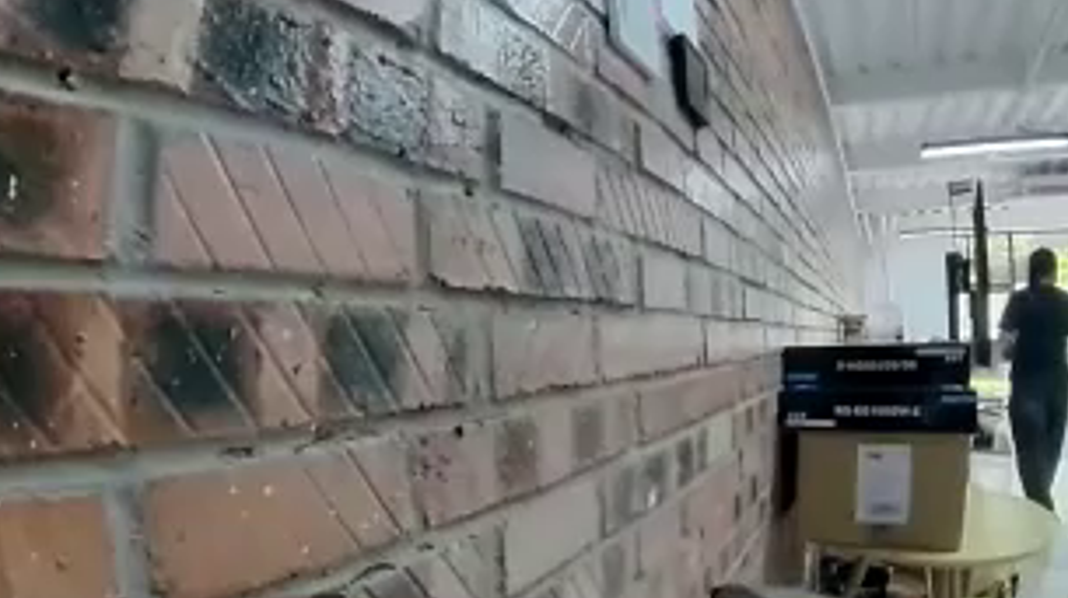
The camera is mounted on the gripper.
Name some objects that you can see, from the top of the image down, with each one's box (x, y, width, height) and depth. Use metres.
black wall-mounted device: [665, 35, 49, 94], 0.542 m
black box: [781, 343, 192, 52], 0.869 m
black box: [777, 381, 203, 53], 0.889 m
brown cardboard box: [791, 430, 182, 123], 0.890 m
white wall sign: [854, 444, 60, 81], 0.843 m

